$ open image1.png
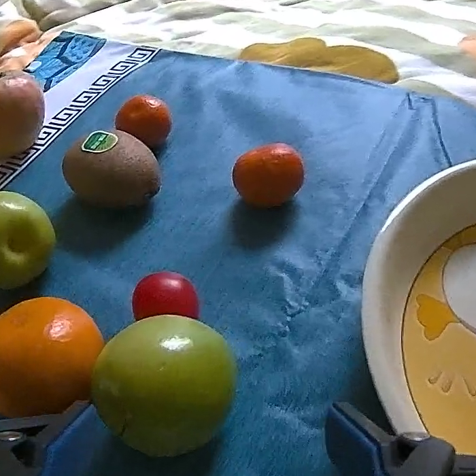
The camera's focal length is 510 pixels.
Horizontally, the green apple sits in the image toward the left.
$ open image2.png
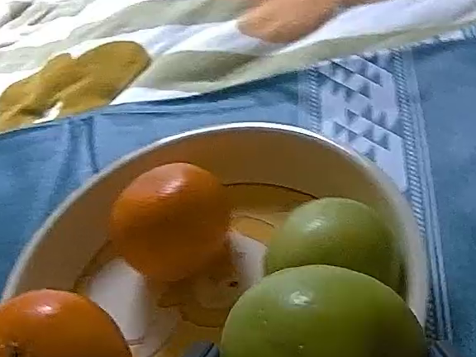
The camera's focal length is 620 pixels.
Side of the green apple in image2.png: right.
